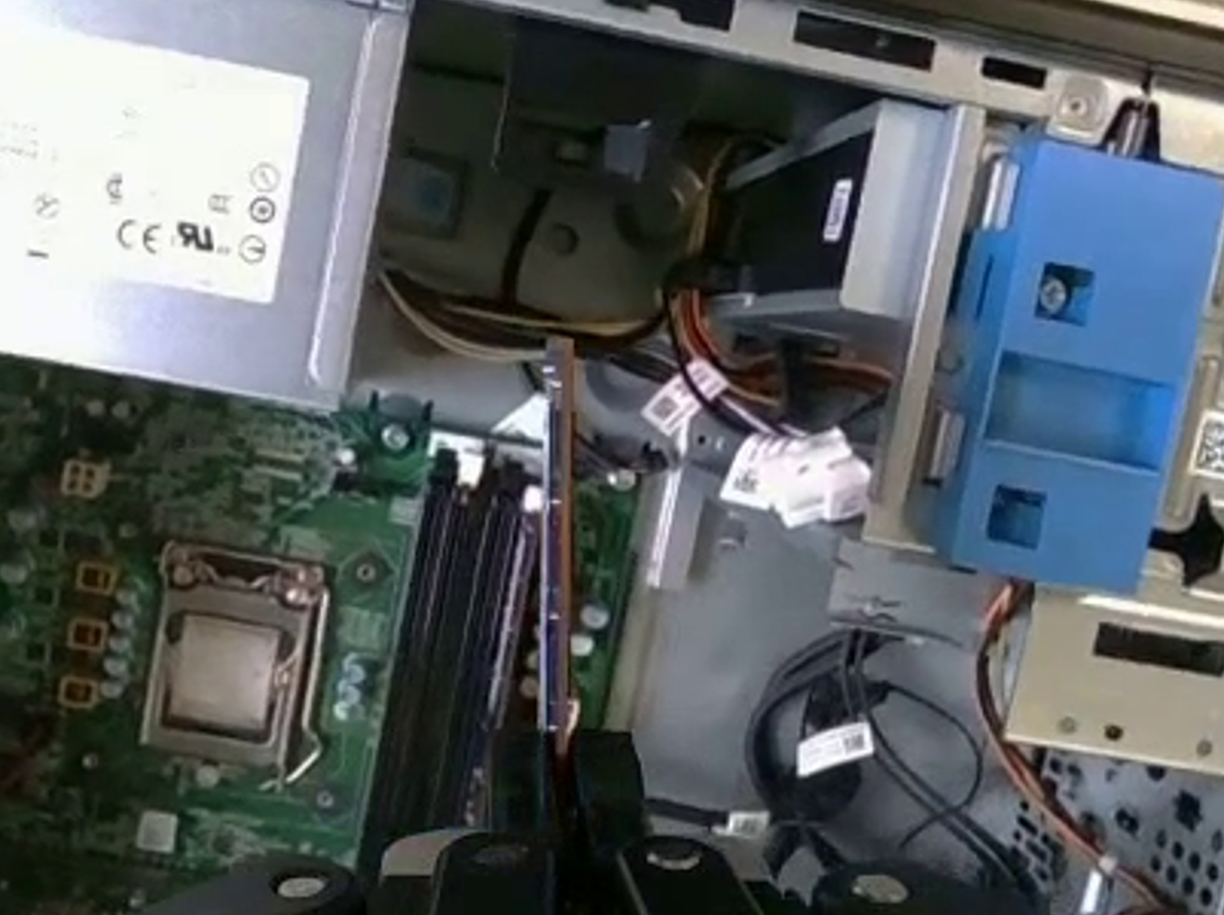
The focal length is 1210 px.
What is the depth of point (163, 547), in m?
0.375
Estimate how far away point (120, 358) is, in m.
0.230
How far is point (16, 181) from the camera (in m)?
0.225
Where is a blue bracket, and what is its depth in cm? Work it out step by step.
Pixel: (1079, 306)
Edges: (1020, 575), (1113, 155)
Size in the image = sqrt((1113 - 1020)**2 + (575 - 155)**2) = 430 px
Real size ~ 8.1 cm
Depth = focal length * real size / size in the image = 1210 * 8.1 / 430 = 22.8 cm
